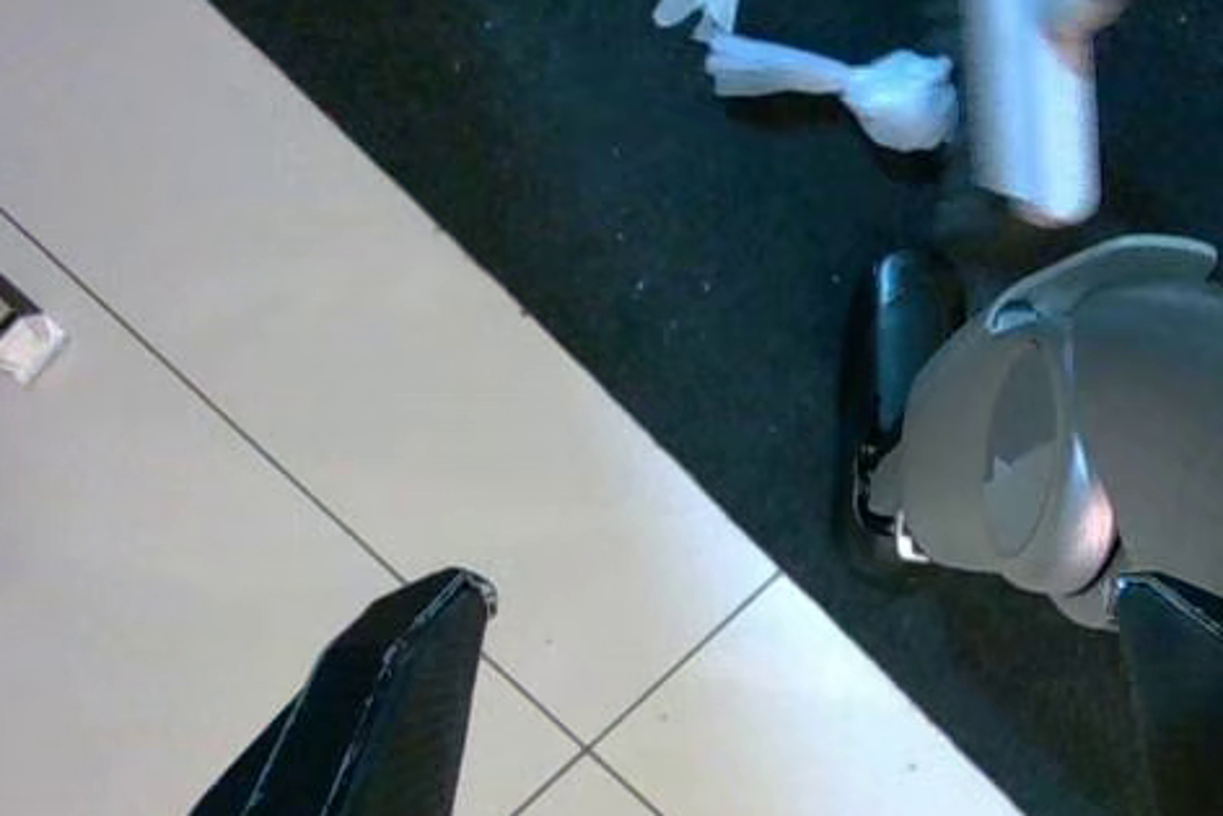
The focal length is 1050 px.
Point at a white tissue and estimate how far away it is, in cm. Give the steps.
Pixel: (900, 97)
Edges: (714, 82), (954, 105)
Apparent size = √((954 - 714)² + (105 - 82)²) = 241 px
Physical size ≈ 13.4 cm
Depth = focal length × physical size / apparent size = 1050 × 13.4 / 241 = 58.4 cm
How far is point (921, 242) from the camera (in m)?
0.615
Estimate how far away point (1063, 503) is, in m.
0.277
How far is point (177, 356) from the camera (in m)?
0.643
